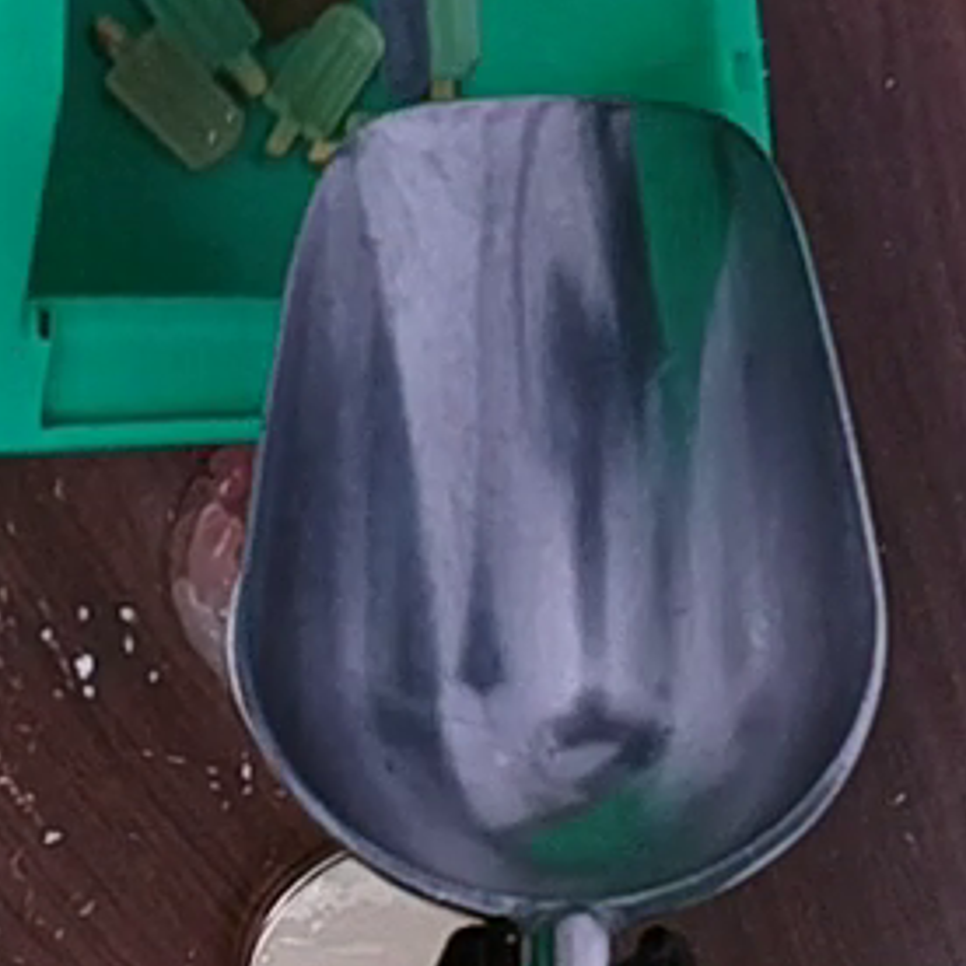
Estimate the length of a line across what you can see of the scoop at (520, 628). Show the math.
Real size ≈ 5.6 cm
Edge pixels: (243, 590), (877, 678)
Apparent size = √((877 − 243)² + (678 − 590)²) = 640 px
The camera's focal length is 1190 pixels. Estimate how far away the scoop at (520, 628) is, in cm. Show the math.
Distance = focal length × real size ÷ apparent size = 1190 × 5.6 ÷ 640 = 10.4 cm
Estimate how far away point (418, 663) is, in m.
0.096
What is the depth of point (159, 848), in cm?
25.7
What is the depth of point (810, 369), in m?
0.114
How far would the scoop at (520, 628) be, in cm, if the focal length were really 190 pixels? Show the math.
Distance = focal length × real size ÷ apparent size = 190 × 5.6 ÷ 640 = 1.7 cm
